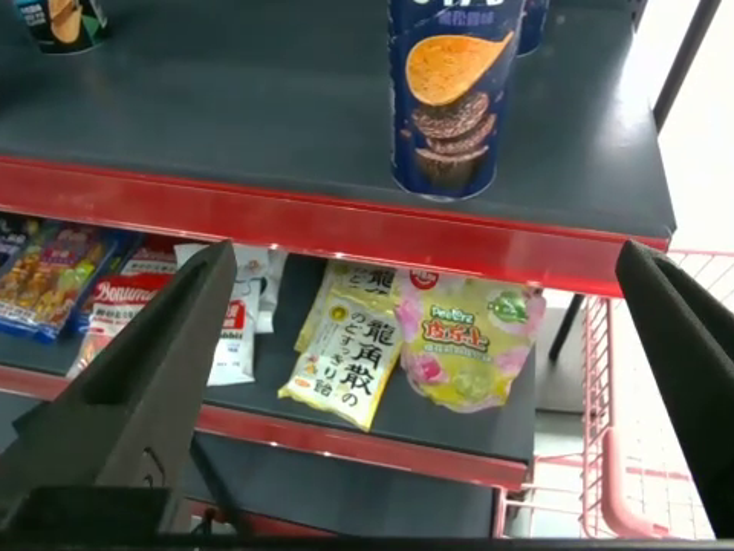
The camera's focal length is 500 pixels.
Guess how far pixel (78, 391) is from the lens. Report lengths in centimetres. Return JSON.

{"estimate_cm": 7.8}

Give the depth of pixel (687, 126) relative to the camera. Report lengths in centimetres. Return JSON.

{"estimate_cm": 70.9}

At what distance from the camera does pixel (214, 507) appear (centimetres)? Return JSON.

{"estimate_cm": 98.6}

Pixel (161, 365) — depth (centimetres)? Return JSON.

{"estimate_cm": 8.4}

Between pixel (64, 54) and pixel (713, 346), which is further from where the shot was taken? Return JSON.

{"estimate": "pixel (64, 54)"}

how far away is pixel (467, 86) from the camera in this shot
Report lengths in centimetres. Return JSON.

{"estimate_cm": 23.3}

